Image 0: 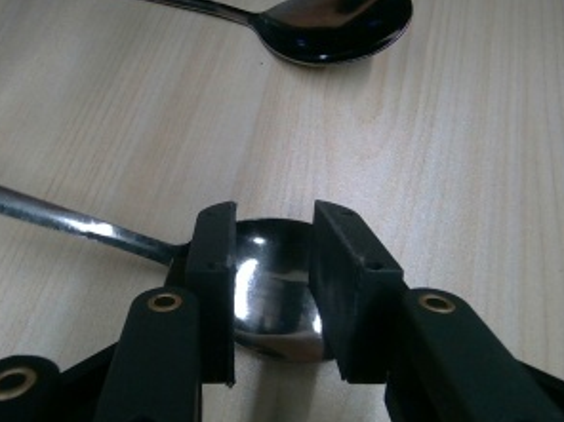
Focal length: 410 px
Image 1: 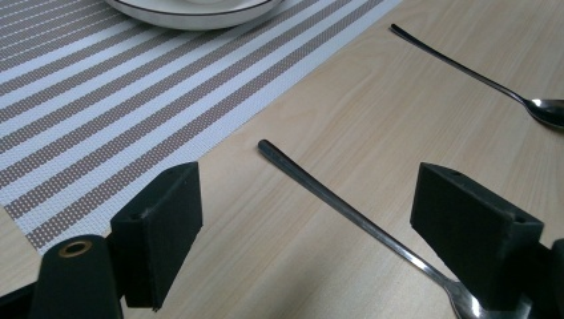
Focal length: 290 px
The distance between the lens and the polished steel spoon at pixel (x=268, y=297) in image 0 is 9.3 cm.
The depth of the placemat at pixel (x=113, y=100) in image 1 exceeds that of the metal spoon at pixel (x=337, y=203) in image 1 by 2.7 cm.
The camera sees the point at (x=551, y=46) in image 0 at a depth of 16.3 cm.
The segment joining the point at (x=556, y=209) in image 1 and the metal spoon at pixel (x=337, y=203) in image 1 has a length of 14.6 cm.
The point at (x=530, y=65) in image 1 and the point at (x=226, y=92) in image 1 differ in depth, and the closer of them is the point at (x=226, y=92) in image 1.
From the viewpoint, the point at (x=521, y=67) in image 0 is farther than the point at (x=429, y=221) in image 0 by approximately 2.9 cm.
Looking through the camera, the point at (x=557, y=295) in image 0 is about 12.4 cm away.
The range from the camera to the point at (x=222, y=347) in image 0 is 7.3 cm.
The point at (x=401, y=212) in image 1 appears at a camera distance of 17.3 cm.
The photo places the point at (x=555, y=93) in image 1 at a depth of 25.0 cm.
